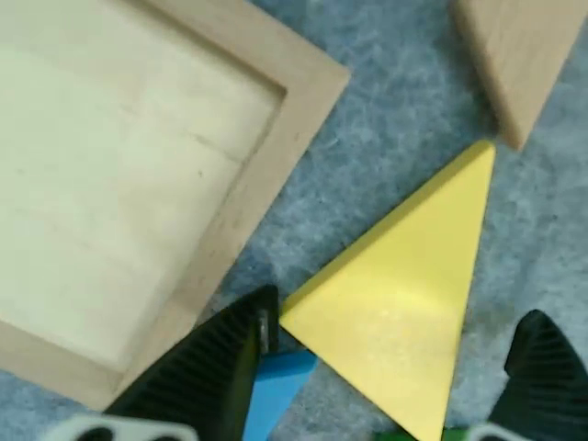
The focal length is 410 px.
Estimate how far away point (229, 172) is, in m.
0.098
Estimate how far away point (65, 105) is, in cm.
9.4
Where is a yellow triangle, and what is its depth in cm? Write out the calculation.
Pixel: (405, 285)
Opposite edges: (325, 265), (469, 293)
Size in the image = √((469 − 325)² + (293 − 265)²) = 147 px
Actual size ≈ 3.7 cm
Distance from the camera = focal length × actual size / size in the image = 410 × 3.7 / 147 = 10.3 cm
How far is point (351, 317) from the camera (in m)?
0.110
